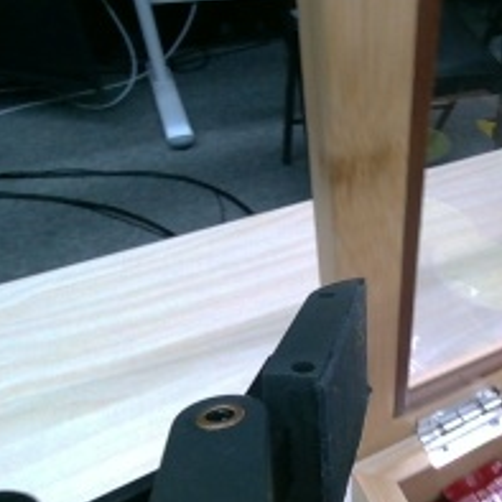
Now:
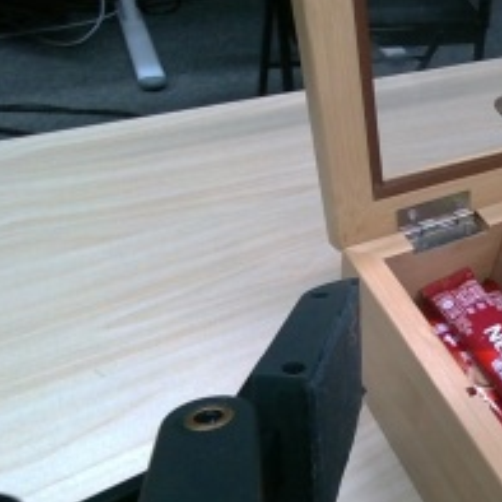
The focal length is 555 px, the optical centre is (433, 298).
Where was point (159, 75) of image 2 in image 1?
[187, 133]
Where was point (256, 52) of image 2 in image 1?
[280, 105]
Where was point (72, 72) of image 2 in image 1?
[105, 134]
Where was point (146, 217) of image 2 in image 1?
[147, 372]
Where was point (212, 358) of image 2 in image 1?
out of view
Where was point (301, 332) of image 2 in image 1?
on the gripper
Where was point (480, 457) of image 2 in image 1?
out of view
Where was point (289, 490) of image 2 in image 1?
on the gripper
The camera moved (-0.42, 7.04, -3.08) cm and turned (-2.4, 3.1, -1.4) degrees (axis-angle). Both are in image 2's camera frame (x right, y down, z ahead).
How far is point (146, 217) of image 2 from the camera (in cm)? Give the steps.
Same point in image 1: (147, 372)
Lens distortion: small
Without the rotation = (147, 372) rotated by (2.4, -3.1, 1.4) degrees = (108, 343)
Shift in y = 343 - 217 = 126 px
Pixels from centre = 343 - 298 = 45 px
Depth = (focal length * move down - pixels from centre * move ahead) / shift = (555 * 7.04 - 45 * (-3.08)) / 126 = (3907.2 - (-138.6)) / 126 = 4045.8 / 126 = 32.1 cm
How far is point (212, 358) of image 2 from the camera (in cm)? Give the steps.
Same point in image 1: out of view, so can't triangulate
Depth ~ 26.7 cm
